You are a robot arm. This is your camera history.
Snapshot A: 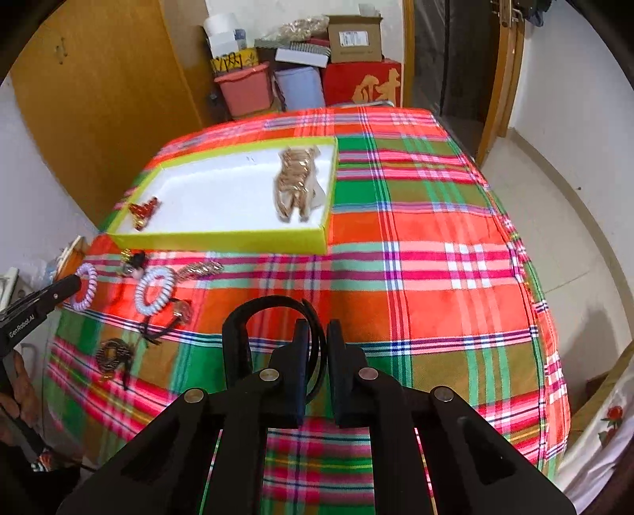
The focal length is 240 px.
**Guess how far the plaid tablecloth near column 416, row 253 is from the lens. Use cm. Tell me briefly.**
About 19.4 cm from the camera.

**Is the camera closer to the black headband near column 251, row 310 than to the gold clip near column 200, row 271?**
yes

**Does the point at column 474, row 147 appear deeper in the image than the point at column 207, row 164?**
yes

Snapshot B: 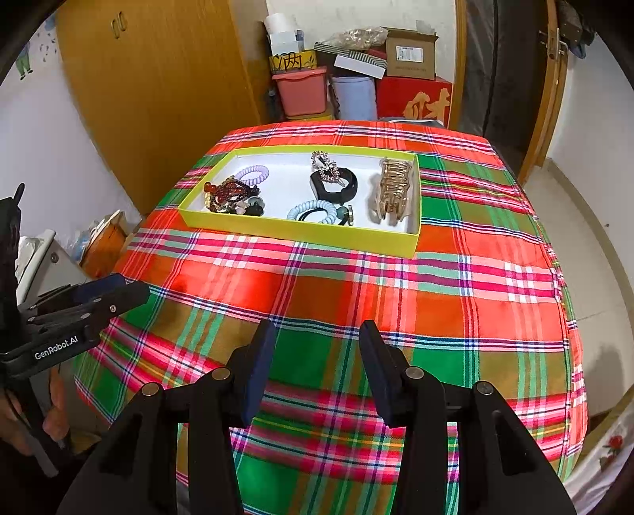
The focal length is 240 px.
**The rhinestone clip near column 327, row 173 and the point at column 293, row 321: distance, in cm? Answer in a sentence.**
They're about 19.0 cm apart.

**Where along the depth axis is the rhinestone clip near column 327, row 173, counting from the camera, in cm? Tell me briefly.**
29.0 cm or so.

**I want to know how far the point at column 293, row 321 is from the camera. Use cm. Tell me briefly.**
19.8 cm from the camera.

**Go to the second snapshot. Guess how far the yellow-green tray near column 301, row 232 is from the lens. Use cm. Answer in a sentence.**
The camera is 23.3 cm from the yellow-green tray near column 301, row 232.

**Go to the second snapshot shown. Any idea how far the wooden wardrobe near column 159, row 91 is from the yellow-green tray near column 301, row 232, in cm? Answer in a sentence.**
The distance is about 86.6 cm.

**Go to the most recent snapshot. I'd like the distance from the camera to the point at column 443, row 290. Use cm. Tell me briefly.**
Close to 19.6 cm.

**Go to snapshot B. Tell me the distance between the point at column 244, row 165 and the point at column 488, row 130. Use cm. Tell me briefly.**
About 188.9 cm.

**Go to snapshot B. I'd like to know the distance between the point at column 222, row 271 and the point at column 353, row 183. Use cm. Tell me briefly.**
~17.5 cm

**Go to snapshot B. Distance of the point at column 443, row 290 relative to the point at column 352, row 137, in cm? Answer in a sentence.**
They're about 31.3 cm apart.

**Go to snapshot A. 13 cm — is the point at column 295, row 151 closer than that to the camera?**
no

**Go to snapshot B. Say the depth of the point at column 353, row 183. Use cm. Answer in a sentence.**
Its depth is about 26.8 cm.

